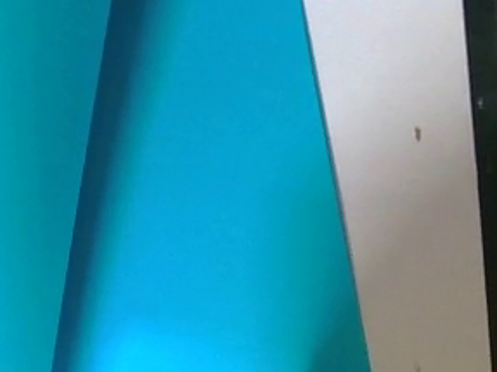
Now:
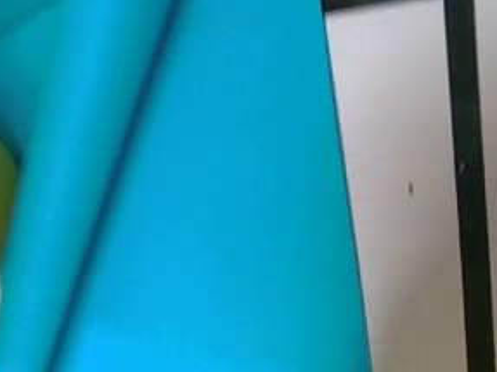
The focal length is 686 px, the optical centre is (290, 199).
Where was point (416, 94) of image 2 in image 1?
[422, 18]
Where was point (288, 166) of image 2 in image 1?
[270, 117]
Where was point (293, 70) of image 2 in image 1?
[273, 0]
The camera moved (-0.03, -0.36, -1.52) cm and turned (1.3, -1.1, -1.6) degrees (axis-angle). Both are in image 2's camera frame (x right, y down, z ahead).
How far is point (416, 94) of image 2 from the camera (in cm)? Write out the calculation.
In image 1: (422, 18)
Lens distortion: small
Corrected for the turn = (422, 18) rotated by (-1.3, 1.1, 1.6) degrees = (440, 38)
Disparity in y = 38 - 94 = -56 px
Pixels from centre = 38 - 199 = -161 px
Depth = (focal length × move down - pixels from centre × move ahead) / disparity = (686 × (-0.36) - (-161) × (-1.52)) / (-56) = (-246.96 - 244.72) / (-56) = -491.68 / (-56) = 8.8 cm
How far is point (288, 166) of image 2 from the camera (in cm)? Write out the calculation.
In image 1: (270, 117)
Lens distortion: small
Corrected for the turn = (270, 117) rotated by (-1.3, 1.1, 1.6) degrees = (285, 132)
Disparity in y = 132 - 166 = -34 px
Pixels from centre = 132 - 199 = -67 px
Depth = (focal length × move down - pixels from centre × move ahead) / disparity = (686 × (-0.36) - (-67) × (-1.52)) / (-34) = (-246.96 - 101.84) / (-34) = -348.8 / (-34) = 10.3 cm
